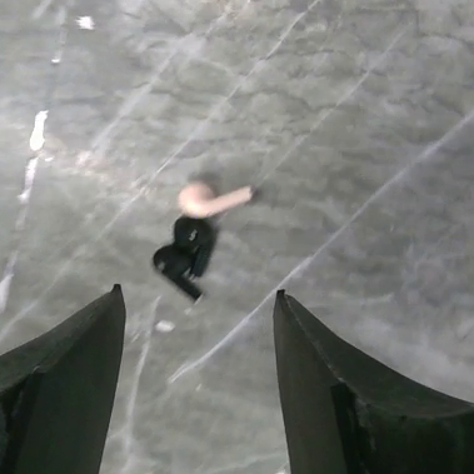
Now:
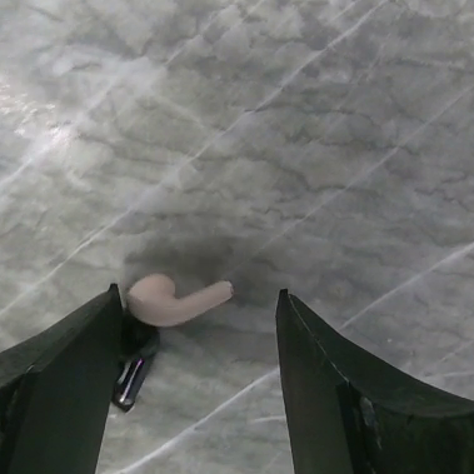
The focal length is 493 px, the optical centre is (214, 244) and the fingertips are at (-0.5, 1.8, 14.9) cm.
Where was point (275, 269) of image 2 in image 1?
[294, 175]
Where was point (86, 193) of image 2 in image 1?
[160, 130]
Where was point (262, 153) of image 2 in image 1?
[274, 87]
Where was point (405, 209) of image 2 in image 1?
[383, 117]
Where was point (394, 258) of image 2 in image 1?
[382, 157]
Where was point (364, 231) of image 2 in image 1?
[355, 138]
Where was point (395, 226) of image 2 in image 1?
[378, 132]
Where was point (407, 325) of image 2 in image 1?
[403, 213]
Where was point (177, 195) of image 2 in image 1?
[220, 125]
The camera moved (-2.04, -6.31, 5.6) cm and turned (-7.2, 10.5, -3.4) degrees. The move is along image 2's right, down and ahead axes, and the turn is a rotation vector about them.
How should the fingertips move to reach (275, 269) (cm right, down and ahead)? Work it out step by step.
Same point in image 1: (294, 175)
Lens distortion: small
Without the rotation = (294, 175) rotated by (7.2, -10.5, 3.4) degrees = (210, 114)
Parallax in y = 114 - 269 = -155 px
Pixels from centre = 114 - 244 = -130 px
Depth = (focal length · move down - pixels from centre · move ahead) / parallax = (493 · (-6.31) - (-130) · 5.6) / (-155) = (-3110.83 - (-728)) / (-155) = -2382.83 / (-155) = 15.4 cm
Right of the camera = (x - centre x) · depth / focal length = (275 - 214) · 15.4 / 493 = 1.9 cm
Down from the camera = (y - centre y) · depth / focal length = (269 - 244) · 15.4 / 493 = 0.8 cm
From the fingertips = (right, down, depth) - fingertips = (1.9, 0.8, 15.4) - (-0.5, 1.8, 14.9) = (2.4, -1.0, 0.5) cm
Between the fingers? maybe
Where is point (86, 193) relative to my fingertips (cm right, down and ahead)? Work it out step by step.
Same point in image 1: (160, 130)
Lens distortion: small
Without the rotation = (160, 130) rotated by (7.2, -10.5, 3.4) degrees = (71, 50)
Parallax in y = 50 - 193 = -143 px
Pixels from centre = 50 - 244 = -194 px
Depth = (focal length · move down - pixels from centre · move ahead) / parallax = (493 · (-6.31) - (-194) · 5.6) / (-143) = (-3110.83 - (-1086.4)) / (-143) = -2024.43 / (-143) = 14.2 cm
Right of the camera = (x - centre x) · depth / focal length = (86 - 214) · 14.2 / 493 = -3.7 cm
Down from the camera = (y - centre y) · depth / focal length = (193 - 244) · 14.2 / 493 = -1.5 cm
From the fingertips = (right, down, depth) - fingertips = (-3.7, -1.5, 14.2) - (-0.5, 1.8, 14.9) = (-3.2, -3.3, -0.7) cm
Between the fingers? no
